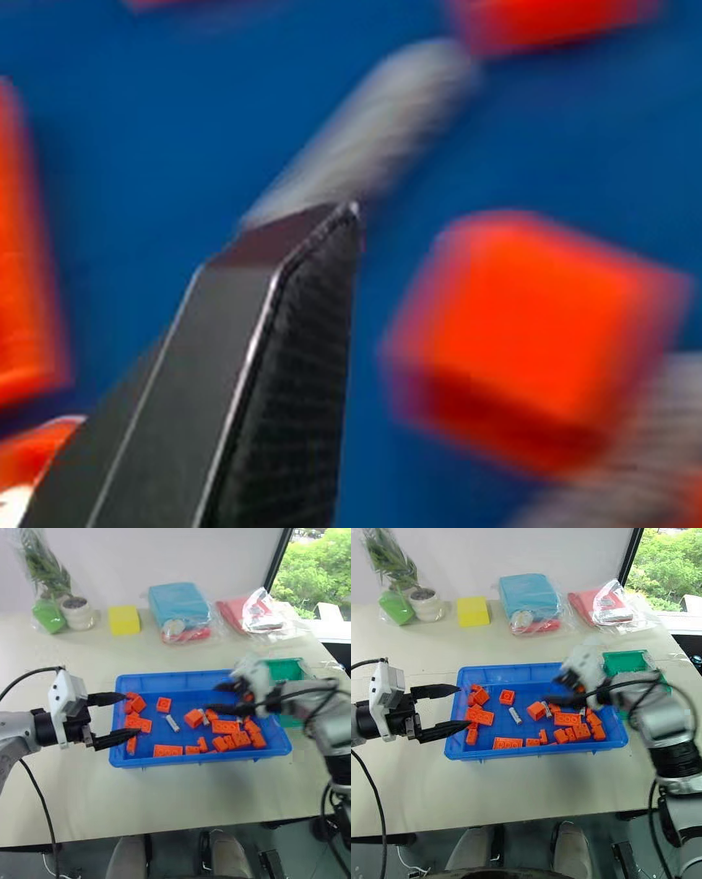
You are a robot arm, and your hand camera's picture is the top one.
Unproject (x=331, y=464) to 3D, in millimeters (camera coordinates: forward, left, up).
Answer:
(85, 1, -16)

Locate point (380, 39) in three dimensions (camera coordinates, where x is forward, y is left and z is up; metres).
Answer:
(0.198, -0.006, 0.044)

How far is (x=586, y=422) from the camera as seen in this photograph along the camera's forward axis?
0.463 ft

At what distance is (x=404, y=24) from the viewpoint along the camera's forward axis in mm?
199

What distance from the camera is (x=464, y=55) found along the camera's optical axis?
195 millimetres

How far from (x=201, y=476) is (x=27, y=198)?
0.447 feet

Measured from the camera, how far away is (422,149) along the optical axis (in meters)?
0.188

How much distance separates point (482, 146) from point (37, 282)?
0.081m

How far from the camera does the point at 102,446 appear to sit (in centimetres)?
6.9

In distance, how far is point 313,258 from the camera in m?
0.084

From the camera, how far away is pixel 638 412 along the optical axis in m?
0.153

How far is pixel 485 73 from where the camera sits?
19.3 cm

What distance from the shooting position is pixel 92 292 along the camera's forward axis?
0.182 m

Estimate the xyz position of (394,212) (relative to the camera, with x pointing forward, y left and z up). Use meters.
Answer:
(0.184, -0.008, 0.009)
